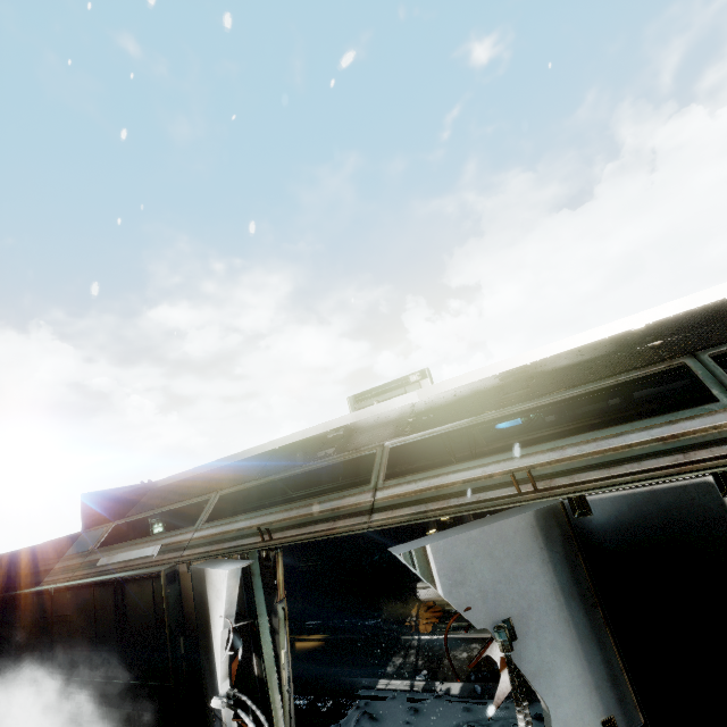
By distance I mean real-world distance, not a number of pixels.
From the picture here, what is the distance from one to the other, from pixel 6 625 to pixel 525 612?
431 inches

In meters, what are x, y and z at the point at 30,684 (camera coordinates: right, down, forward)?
(-6.48, 6.23, 7.06)

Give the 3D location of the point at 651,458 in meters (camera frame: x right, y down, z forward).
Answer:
(2.45, 0.81, 3.10)

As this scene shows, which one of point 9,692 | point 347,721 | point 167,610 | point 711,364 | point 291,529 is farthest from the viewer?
point 9,692

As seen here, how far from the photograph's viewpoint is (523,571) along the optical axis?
2.86 m

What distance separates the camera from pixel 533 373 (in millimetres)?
5664

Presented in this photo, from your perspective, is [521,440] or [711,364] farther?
[521,440]

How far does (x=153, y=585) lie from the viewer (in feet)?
18.2

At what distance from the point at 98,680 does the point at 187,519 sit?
7664mm

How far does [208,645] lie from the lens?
4.46 m

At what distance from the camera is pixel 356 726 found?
5.61m

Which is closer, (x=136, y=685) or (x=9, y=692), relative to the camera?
(x=136, y=685)

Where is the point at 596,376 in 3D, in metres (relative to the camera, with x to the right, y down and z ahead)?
(3.11, 0.17, 4.84)

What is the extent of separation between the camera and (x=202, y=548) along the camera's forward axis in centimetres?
566

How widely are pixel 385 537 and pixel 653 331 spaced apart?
12.1 metres

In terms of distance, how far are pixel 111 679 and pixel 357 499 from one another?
5274 mm

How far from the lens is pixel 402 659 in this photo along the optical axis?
7363mm

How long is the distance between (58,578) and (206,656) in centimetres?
549

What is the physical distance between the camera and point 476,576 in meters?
2.80

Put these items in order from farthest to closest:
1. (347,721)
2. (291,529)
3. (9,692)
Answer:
(9,692), (347,721), (291,529)

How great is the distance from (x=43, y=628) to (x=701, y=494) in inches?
417

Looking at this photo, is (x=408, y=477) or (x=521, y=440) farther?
(x=521, y=440)

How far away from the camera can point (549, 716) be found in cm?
261
